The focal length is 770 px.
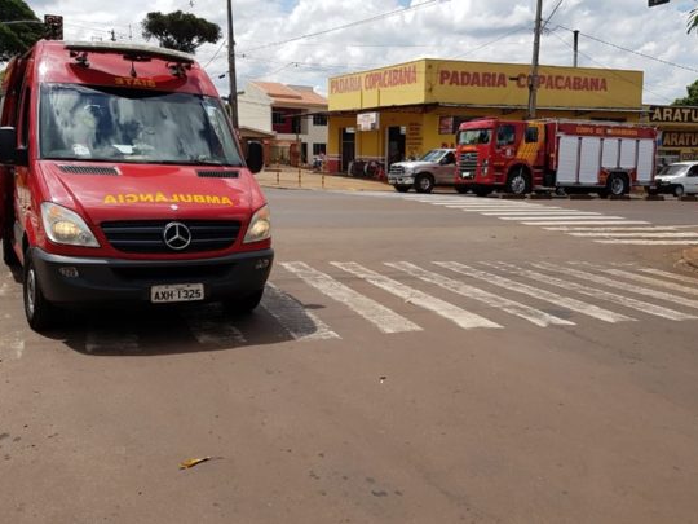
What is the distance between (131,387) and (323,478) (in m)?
1.95

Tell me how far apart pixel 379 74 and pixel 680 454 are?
38.8 m

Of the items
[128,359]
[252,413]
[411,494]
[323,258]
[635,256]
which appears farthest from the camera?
[635,256]

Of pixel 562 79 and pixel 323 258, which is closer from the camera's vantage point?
pixel 323 258

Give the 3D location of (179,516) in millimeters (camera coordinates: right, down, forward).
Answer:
(-776, 1162, 3527)

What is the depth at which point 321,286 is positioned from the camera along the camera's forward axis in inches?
375

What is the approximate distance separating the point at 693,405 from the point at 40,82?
20.3ft

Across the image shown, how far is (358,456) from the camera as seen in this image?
14.0 feet

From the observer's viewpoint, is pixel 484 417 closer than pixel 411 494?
No

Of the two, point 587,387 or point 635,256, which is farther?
point 635,256

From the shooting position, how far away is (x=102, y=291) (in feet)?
20.0

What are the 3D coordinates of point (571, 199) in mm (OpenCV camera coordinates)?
(8611, -2397, 29769)

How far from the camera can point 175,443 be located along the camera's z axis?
437 centimetres

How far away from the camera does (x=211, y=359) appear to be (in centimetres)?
608

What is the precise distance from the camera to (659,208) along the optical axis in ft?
87.3

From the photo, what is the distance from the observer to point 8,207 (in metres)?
9.10

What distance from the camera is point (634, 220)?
21491 mm

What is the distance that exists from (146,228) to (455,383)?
2.70 m

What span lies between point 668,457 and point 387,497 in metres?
1.73

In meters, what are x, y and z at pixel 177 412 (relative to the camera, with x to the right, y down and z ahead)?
(-1.08, 0.95, 4.88)

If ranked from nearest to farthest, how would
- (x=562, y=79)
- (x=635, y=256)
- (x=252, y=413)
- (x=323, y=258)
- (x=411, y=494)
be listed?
(x=411, y=494)
(x=252, y=413)
(x=323, y=258)
(x=635, y=256)
(x=562, y=79)

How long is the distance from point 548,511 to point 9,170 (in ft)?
23.8

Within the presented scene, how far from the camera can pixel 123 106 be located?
7331mm
